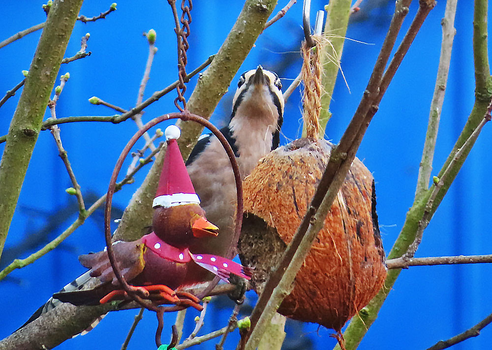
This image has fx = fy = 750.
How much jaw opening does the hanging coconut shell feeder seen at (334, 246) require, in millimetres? 79 millimetres
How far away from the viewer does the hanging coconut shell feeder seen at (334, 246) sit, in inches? 15.8 inches
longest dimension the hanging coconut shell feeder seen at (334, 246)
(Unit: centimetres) 15.6 centimetres
